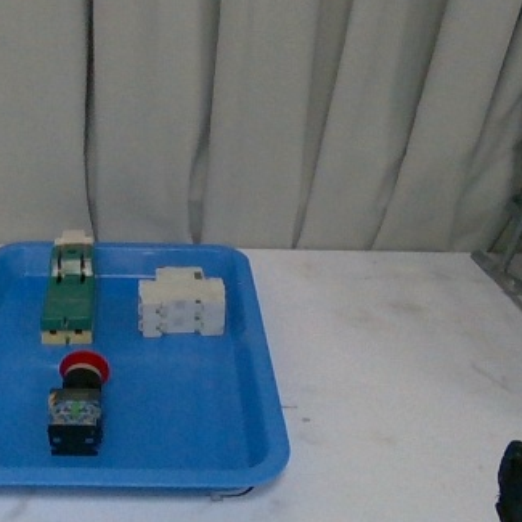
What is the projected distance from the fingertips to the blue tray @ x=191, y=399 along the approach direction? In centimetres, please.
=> 32.3 cm along the approach axis.
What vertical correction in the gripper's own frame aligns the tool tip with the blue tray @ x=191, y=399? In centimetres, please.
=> Go 25.2 cm down.
